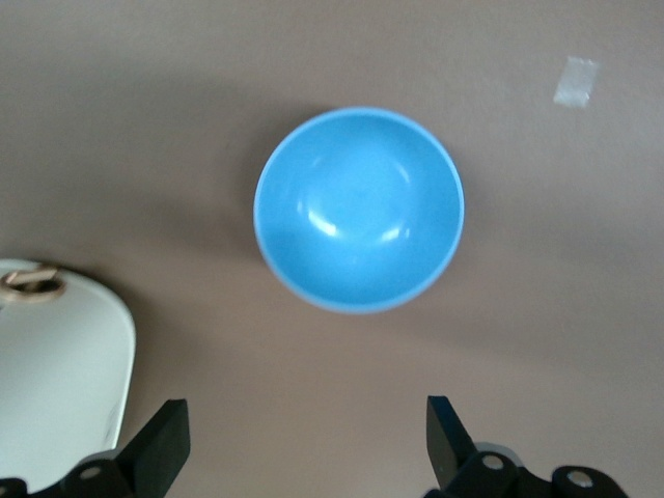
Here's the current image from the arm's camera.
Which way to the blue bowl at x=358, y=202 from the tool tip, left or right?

Right.

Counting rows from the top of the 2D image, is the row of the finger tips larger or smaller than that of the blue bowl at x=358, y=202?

Larger.

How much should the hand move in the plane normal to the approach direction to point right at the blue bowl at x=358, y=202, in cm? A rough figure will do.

Right 3cm and up 9cm.

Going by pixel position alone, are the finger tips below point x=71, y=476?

No.

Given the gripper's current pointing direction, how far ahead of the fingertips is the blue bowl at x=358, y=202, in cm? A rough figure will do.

15cm.

